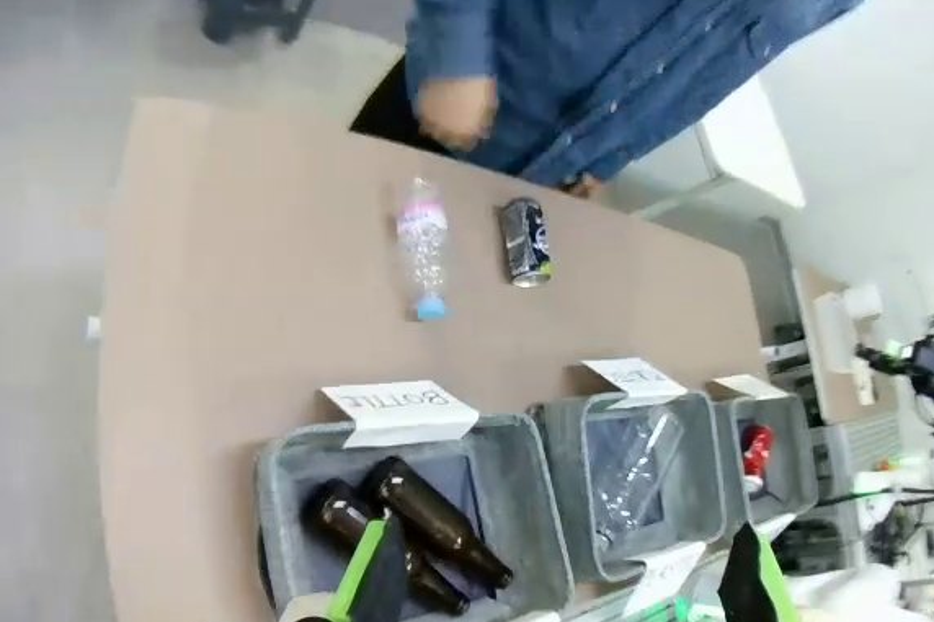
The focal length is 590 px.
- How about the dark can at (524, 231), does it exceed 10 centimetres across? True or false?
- false
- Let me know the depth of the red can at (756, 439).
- approximately 104.6 centimetres
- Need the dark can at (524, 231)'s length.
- approximately 11.8 centimetres
